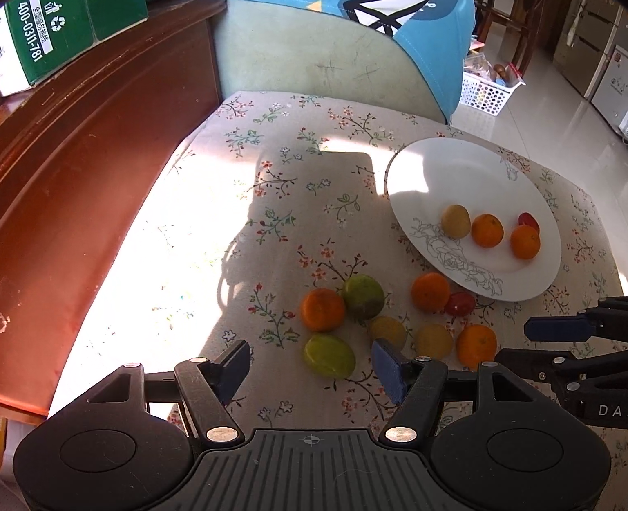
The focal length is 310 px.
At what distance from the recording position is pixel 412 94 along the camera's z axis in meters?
0.334

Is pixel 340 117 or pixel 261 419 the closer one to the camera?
pixel 261 419

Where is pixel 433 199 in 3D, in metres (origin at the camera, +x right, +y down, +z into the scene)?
(0.117, -0.056, 0.281)

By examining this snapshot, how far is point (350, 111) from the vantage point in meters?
0.348

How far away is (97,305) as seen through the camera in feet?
0.704

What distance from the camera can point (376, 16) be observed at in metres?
0.260

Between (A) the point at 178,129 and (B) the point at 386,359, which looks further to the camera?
(A) the point at 178,129

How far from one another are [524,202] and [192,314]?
357 millimetres

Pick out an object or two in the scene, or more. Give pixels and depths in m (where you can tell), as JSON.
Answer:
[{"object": "polished reddish wooden cabinet", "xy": [87, 152], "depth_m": 0.184}, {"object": "green cardboard box", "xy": [67, 26]}, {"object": "smooth green fruit", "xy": [329, 354], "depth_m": 0.187}]

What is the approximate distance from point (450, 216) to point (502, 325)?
10.5 centimetres

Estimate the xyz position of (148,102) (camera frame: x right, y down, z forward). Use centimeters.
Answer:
(-16.0, -15.1, 23.8)

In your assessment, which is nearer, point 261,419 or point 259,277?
point 261,419

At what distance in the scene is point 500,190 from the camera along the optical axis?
29.6cm

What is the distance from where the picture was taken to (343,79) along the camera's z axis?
34.2 centimetres

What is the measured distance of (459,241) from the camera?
257mm

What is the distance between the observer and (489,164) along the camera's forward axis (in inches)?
12.17

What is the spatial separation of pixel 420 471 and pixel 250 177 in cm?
28.6

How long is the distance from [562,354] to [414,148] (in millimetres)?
251
